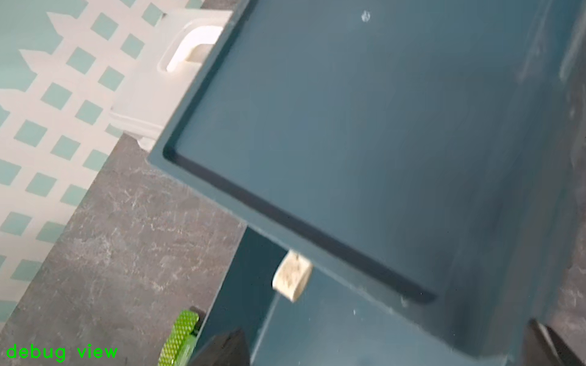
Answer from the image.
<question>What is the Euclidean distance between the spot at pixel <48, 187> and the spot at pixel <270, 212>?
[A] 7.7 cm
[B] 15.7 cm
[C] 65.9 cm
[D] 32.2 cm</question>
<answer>C</answer>
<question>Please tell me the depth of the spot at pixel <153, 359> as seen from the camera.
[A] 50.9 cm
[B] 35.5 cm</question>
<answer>A</answer>
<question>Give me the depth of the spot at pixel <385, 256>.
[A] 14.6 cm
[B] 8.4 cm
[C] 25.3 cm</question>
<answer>A</answer>
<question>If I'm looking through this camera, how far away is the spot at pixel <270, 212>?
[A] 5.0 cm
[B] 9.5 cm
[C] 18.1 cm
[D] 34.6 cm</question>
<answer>C</answer>
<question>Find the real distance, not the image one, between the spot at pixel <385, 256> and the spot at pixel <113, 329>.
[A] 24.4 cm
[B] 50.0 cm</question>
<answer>B</answer>
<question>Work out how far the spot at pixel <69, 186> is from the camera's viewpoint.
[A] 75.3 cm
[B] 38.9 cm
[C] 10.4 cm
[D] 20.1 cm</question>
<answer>A</answer>
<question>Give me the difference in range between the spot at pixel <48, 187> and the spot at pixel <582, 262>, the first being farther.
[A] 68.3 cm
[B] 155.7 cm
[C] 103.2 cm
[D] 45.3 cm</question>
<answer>D</answer>
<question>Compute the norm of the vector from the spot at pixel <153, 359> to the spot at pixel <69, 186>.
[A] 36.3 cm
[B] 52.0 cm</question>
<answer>A</answer>
